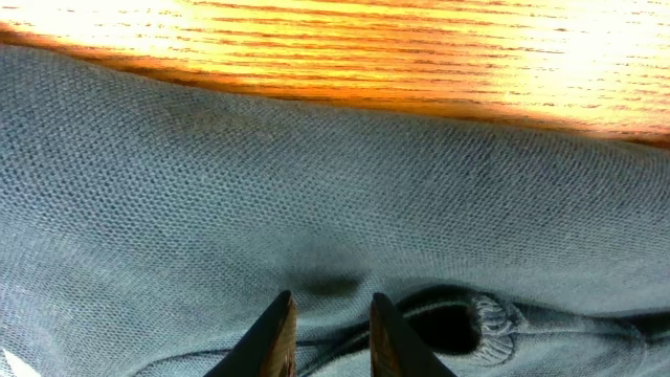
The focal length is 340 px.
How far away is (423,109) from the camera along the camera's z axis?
10.4 centimetres

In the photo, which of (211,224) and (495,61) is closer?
(211,224)

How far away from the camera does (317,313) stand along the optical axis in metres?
0.103

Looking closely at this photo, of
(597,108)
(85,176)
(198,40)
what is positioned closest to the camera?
(85,176)

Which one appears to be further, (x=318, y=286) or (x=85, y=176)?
(x=318, y=286)

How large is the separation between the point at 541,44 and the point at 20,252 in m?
0.143

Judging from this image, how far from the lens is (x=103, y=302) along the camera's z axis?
3.35 inches

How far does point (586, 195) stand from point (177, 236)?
3.90 inches

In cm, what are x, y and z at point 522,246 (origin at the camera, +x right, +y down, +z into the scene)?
(4.8, 1.5, 8.7)

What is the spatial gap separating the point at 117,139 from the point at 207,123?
1.7cm

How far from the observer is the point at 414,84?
0.100 metres

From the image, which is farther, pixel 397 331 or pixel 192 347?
pixel 192 347

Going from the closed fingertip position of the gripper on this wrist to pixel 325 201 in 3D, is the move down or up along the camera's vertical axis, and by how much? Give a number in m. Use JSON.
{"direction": "up", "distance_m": 0.031}

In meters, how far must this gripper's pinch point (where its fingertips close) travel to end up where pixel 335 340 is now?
0.025

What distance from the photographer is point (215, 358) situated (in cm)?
11.0

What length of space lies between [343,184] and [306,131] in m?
0.015

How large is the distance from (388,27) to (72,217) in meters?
0.087

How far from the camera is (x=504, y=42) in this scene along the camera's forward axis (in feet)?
0.319

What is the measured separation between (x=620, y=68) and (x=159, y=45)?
5.34 inches

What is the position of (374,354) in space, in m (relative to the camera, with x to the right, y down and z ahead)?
(0.010, 0.042, 0.087)

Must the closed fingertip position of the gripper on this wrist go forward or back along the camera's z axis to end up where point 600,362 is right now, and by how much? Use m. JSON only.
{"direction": "forward", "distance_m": 0.038}

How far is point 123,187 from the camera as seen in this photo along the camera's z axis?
0.067 meters

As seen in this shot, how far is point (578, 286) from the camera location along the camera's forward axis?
0.108 m

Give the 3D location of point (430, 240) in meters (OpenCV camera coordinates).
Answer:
(0.023, 0.012, 0.083)

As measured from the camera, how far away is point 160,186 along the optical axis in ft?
0.224

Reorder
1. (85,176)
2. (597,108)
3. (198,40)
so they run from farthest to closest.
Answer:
(597,108)
(198,40)
(85,176)

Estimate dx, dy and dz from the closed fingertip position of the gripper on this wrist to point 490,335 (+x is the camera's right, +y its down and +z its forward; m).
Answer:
(0.046, 0.009, 0.004)
